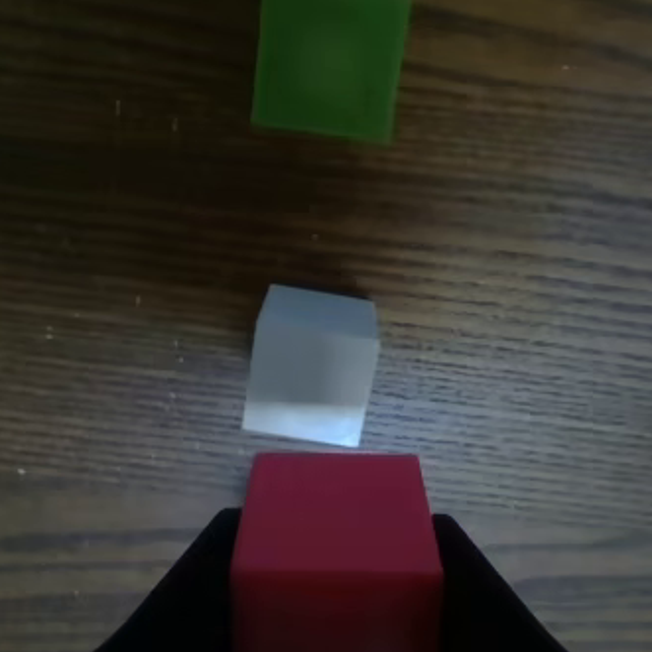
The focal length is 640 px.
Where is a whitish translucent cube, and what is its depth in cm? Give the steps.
Pixel: (310, 363)
Edge pixels: (300, 438), (324, 292)
Span in pixels = √((324 − 300)² + (438 − 292)²) = 148 px
True span ≈ 3.4 cm
Depth = focal length × true span / span in pixels = 640 × 3.4 / 148 = 14.7 cm
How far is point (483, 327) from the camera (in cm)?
15.7
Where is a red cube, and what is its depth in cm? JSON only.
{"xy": [335, 522], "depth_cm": 8.3}
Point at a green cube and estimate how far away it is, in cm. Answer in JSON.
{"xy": [331, 58], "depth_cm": 11.4}
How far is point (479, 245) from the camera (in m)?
0.151
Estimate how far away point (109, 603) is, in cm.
18.5
